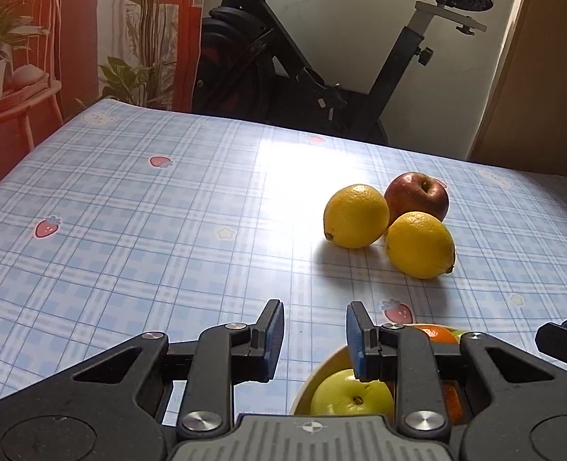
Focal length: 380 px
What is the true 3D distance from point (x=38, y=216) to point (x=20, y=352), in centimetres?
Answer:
15.5
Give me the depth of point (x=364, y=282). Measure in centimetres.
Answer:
31.5
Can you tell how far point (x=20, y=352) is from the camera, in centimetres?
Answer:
21.0
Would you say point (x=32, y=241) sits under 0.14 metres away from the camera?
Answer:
no
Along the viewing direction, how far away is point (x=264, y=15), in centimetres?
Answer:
104.7
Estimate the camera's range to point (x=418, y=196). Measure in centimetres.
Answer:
33.9
